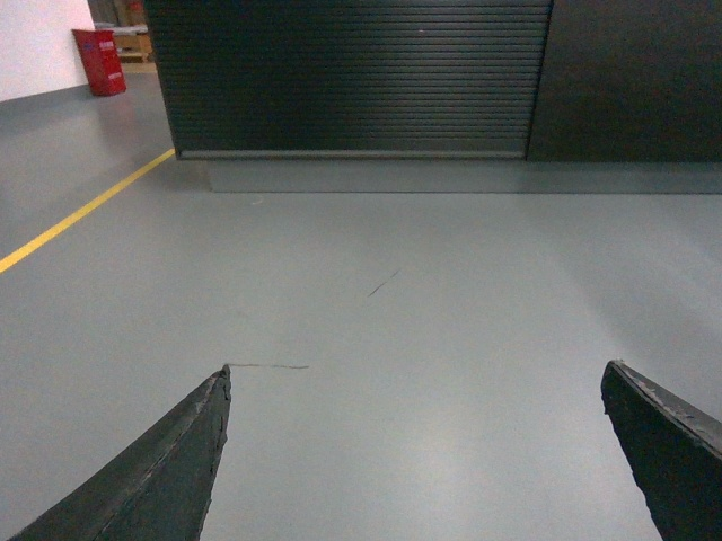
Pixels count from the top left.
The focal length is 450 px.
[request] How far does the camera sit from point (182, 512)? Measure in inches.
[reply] 3.1 in.
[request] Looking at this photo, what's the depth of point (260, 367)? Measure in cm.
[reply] 95.7 cm.
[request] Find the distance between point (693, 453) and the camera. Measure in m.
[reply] 0.073 m.
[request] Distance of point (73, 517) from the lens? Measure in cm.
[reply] 6.5 cm.
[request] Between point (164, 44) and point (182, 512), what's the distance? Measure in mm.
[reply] 1826 mm.
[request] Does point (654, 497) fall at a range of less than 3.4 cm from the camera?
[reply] Nope.
